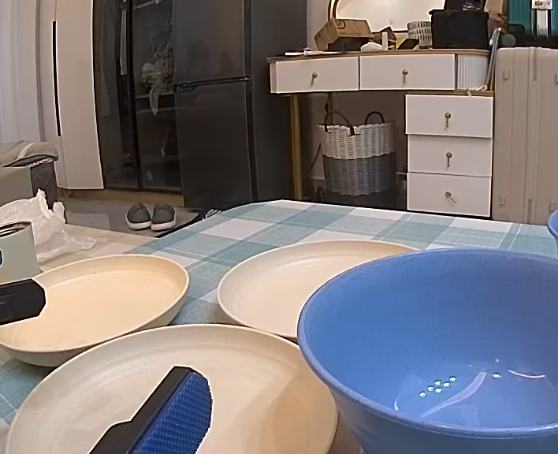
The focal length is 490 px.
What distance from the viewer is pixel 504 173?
1.892 m

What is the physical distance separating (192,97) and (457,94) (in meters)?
1.488

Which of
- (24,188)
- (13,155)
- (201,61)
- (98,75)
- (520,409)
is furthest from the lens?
(98,75)

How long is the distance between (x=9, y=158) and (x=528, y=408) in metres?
2.144

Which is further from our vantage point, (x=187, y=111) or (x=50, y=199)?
(x=187, y=111)

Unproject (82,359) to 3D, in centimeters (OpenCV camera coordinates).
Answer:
(-15.7, 9.8, 34.4)

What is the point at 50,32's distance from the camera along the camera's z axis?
11.260ft

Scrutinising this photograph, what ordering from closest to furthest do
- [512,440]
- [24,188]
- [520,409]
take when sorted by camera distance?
[512,440] < [520,409] < [24,188]

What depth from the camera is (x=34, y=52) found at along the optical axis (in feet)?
11.602

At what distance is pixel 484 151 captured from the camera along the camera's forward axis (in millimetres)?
1916

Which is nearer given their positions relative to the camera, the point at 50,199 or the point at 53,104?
the point at 50,199

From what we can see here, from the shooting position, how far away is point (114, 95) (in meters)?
3.224

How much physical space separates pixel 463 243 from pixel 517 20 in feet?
5.353

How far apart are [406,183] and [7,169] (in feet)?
5.890

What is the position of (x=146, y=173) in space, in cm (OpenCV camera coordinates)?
(-92.1, -35.8, 324.0)

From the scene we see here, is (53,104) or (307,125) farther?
(53,104)

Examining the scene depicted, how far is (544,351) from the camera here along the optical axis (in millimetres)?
261

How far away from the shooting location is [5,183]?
1.357m

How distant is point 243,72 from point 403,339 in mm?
2344

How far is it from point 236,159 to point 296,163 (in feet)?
1.124

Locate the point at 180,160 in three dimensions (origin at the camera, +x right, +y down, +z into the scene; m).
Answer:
(-0.602, -0.393, 2.867)

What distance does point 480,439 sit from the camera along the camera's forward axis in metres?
0.144

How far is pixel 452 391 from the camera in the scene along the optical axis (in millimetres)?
274
